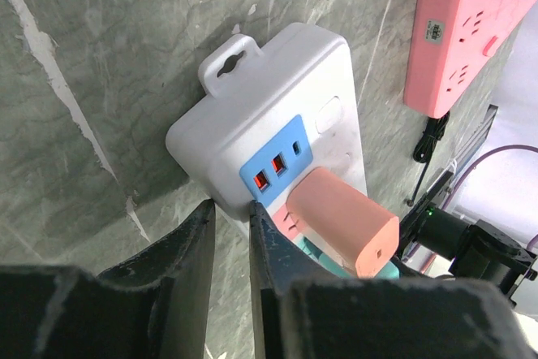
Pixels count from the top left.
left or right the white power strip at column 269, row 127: right
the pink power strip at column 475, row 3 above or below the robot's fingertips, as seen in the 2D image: above
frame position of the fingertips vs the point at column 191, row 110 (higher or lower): lower
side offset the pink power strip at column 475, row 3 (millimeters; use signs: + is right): 155
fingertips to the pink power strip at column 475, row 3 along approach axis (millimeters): 146
